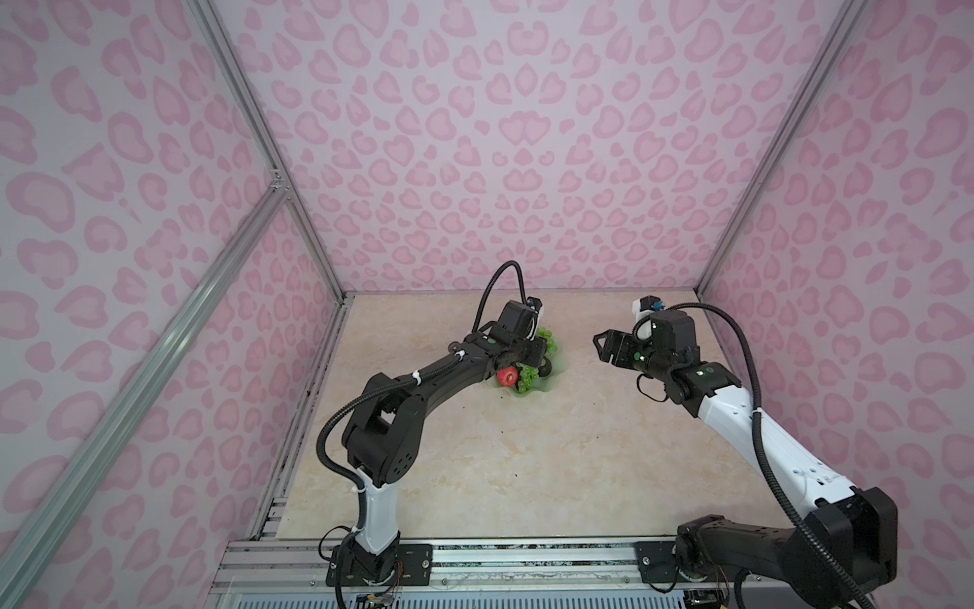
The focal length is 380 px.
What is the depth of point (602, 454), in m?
0.89
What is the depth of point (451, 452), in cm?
90.3
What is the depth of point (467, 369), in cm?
61.7
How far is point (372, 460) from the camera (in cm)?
50.7
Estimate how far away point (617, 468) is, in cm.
87.3
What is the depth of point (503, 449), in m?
0.90
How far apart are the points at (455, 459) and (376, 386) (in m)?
0.44
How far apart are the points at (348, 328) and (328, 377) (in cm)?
17.7
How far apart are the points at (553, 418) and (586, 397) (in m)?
0.11
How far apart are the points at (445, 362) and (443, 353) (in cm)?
49.6
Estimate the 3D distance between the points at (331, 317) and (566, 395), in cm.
79.4
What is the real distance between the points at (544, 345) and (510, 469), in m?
0.30
